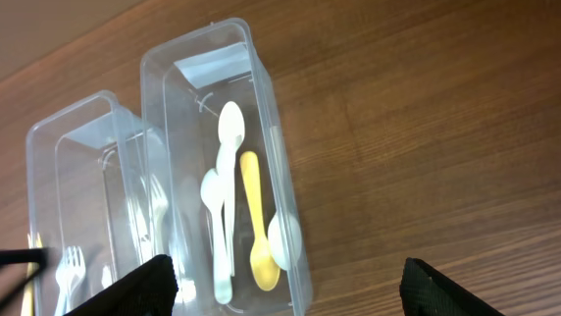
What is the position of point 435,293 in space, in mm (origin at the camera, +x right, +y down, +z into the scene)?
(36, 31, 73)

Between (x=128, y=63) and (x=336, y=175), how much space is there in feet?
1.231

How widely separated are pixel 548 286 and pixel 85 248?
21.27 inches

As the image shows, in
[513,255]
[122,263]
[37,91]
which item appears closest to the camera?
[513,255]

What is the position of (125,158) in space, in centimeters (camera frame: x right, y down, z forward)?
(-20.8, 0.0, 43.1)

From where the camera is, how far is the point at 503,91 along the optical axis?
0.333 m

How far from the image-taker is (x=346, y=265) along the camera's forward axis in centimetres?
34.1

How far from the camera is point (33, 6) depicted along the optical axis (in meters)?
0.472

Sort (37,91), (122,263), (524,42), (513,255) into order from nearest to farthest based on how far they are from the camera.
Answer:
1. (513,255)
2. (524,42)
3. (122,263)
4. (37,91)

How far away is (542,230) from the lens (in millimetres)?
295

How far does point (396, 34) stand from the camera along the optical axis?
15.11 inches

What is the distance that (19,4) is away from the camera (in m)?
0.462

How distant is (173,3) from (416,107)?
1.331 ft

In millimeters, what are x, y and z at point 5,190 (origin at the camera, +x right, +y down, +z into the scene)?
(-444, 53, 520)

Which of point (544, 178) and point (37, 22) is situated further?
point (37, 22)

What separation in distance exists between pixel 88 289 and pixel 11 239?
0.174 m

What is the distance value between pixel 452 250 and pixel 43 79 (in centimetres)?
67.2

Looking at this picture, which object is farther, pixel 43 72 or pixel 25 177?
pixel 43 72

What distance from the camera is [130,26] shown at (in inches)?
20.58

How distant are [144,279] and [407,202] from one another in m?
0.310

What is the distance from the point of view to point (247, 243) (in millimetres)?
377

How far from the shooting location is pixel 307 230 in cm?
36.1

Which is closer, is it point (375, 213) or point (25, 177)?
point (375, 213)
